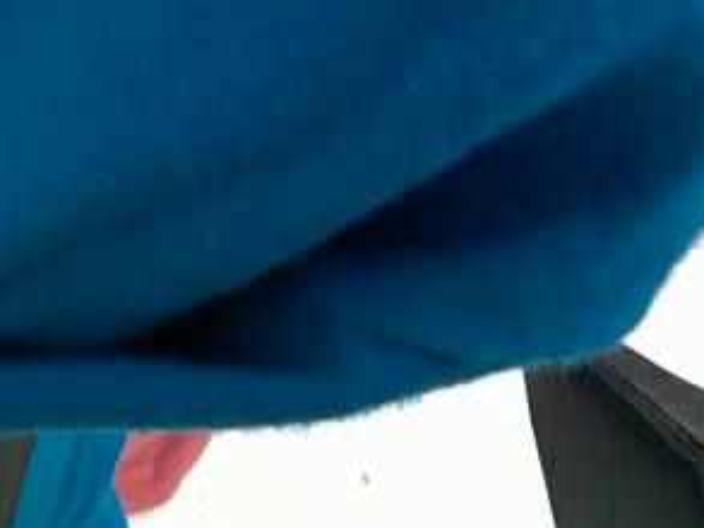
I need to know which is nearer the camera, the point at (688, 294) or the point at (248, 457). The point at (248, 457)
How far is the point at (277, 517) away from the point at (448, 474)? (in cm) 8.9 cm
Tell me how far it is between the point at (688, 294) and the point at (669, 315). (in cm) 2.1 cm
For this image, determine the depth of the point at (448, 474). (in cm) 47.1 cm
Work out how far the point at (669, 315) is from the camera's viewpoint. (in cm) 54.2 cm
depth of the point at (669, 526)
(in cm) 9.1 cm
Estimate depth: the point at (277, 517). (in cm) 43.8 cm
